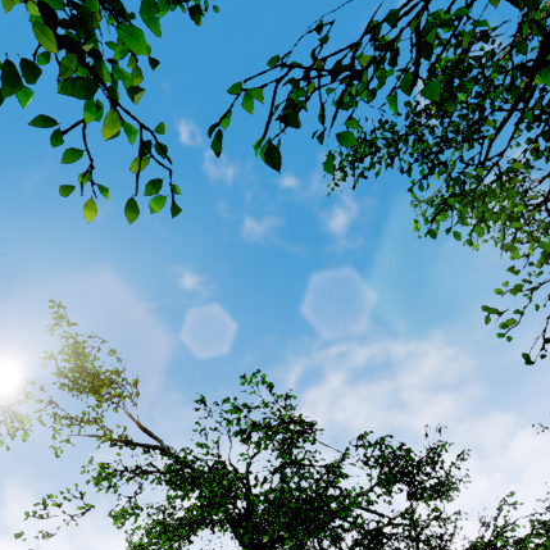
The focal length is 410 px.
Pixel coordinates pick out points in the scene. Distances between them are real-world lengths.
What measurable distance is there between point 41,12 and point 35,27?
76mm

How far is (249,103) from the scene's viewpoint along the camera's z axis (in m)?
1.97

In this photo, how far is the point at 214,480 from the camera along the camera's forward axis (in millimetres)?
7673

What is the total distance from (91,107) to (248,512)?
9.81 meters

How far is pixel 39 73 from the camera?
1.54m

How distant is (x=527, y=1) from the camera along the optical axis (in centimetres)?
169

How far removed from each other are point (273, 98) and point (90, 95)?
729 millimetres

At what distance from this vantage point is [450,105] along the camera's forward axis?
11.3 feet

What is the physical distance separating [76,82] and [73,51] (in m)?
0.62

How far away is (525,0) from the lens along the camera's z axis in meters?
1.70

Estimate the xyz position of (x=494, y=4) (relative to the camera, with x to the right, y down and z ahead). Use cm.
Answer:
(97, -119, 201)

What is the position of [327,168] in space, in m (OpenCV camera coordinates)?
(0.22, -0.43, 1.81)

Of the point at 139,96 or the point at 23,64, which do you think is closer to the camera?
the point at 139,96

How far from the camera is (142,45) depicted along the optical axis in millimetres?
1436

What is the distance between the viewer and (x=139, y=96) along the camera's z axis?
1.41 m

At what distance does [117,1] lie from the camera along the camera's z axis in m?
2.46

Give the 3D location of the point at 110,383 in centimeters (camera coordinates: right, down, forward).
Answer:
(-487, 329, 1169)

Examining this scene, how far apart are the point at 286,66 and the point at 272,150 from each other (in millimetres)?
374

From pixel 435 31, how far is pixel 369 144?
487cm
